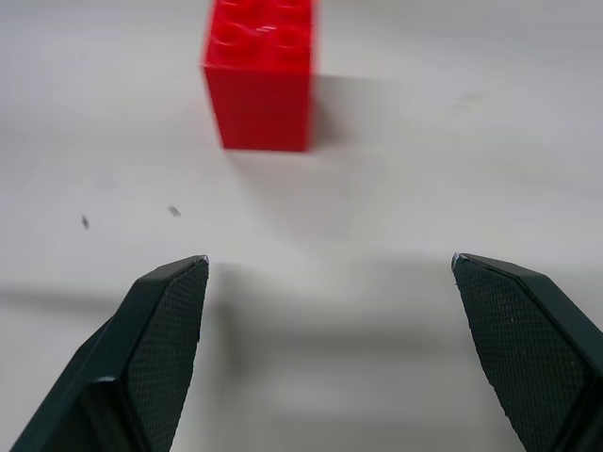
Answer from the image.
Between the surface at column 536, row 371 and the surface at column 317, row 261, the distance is six centimetres.
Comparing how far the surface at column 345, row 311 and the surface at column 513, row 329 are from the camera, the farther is the surface at column 345, row 311.
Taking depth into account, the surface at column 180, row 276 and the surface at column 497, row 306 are seven centimetres apart.
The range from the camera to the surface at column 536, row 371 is seven centimetres.
